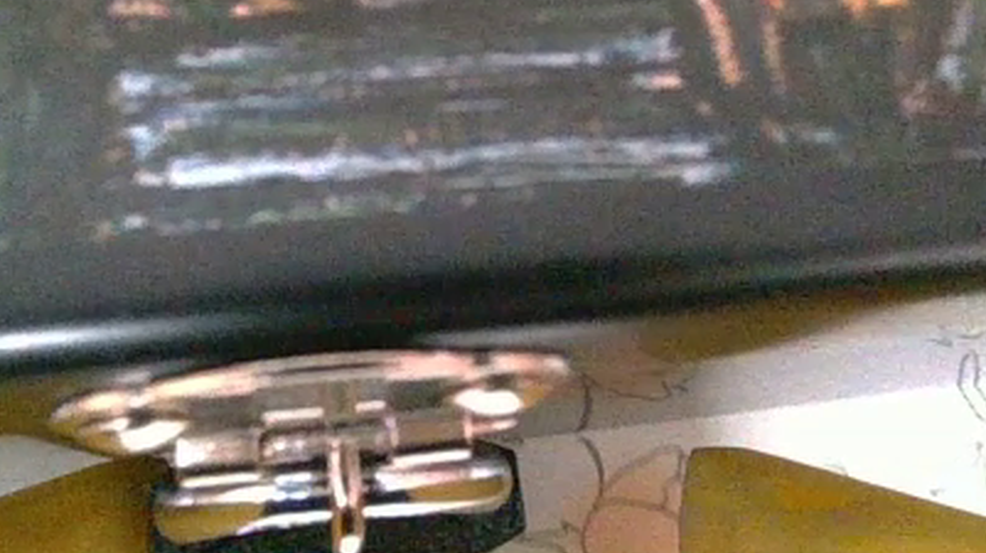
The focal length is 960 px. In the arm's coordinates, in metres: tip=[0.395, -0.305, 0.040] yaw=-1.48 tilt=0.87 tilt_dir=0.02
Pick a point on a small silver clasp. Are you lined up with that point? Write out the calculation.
Small silver clasp: pixel (320, 414)
Going straight down, the gripper lands at: (432, 494)
Gap right in the image ~ -0.011 m
Gap up in the image ~ 0.004 m
Image right, in the arm's axes = (cos(yaw), sin(yaw)) = (cos(-1.48), sin(-1.48)) = (0.091, -0.996)
Image up, in the arm's axes = (-sin(yaw), cos(yaw)) = (0.996, 0.091)
Move = gap right * image right + gap up * image up = -0.011 * (0.091, -0.996) + 0.004 * (0.996, 0.091) = (0.003, 0.011) m
New position = tip + move = (0.395, -0.305) + (0.003, 0.011) = (0.398, -0.294) m
Distance to move = sqrt(0.003**2 + 0.011**2) = 0.011 m
Lined up (within 0.02 m)? 0.011 < 0.02, so yes
